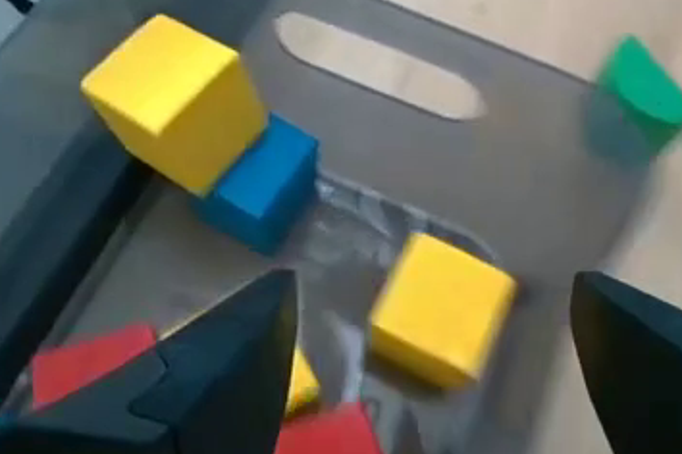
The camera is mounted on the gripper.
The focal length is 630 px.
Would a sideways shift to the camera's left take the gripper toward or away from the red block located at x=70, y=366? Toward.
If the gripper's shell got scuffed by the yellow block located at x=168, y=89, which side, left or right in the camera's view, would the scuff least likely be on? Right.
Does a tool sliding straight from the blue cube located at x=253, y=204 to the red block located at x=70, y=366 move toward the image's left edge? Yes.
